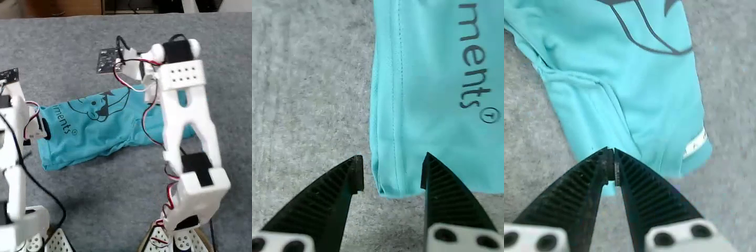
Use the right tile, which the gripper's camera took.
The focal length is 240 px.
**Question:** Figure out the depth difference between point x=504, y=205 and the closer point x=534, y=85
(in centimetres)
**Answer:** 4 centimetres more distance.

**Question:** What depth would a depth sensor at the camera report for point x=661, y=119 in centimetres?
**Answer:** I'd estimate 24 centimetres.

**Question:** is the teal shirt seen at x=630, y=89 further away than 49 centimetres from cam
**Answer:** Nope.

**Question:** camera to point x=614, y=63 distance pls
(in centimetres)
**Answer:** I'd estimate 22 centimetres.

**Question:** What's the camera's distance to point x=545, y=159 in centimetres?
**Answer:** 25 centimetres, roughly.

